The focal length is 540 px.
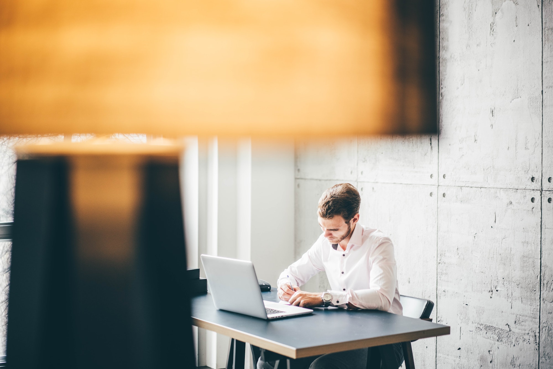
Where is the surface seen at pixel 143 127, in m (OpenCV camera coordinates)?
(-0.07, -0.03, 0.26)

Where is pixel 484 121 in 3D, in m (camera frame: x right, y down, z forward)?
(1.39, -0.42, 3.61)

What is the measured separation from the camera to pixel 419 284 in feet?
13.6

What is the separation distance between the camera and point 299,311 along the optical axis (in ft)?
9.17

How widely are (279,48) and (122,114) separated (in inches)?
3.8

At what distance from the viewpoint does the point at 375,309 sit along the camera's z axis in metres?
2.88

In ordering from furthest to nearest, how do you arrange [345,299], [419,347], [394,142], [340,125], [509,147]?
[419,347] → [509,147] → [345,299] → [394,142] → [340,125]

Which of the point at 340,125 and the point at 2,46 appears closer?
the point at 2,46

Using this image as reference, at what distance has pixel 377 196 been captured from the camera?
179 inches

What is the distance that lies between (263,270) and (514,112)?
278 centimetres

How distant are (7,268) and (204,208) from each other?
4834 millimetres

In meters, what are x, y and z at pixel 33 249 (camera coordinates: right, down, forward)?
(-0.16, 0.04, 0.34)

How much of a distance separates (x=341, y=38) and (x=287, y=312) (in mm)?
2542

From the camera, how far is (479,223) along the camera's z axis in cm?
367

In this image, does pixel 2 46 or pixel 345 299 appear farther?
pixel 345 299

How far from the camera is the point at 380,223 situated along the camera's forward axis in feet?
14.9

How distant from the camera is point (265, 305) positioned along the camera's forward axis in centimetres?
299

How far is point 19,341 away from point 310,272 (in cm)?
329

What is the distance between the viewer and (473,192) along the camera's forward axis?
371 centimetres

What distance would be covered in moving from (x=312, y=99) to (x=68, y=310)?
20 centimetres

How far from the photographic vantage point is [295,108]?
0.99 feet

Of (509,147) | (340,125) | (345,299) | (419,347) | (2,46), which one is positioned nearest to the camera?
(2,46)
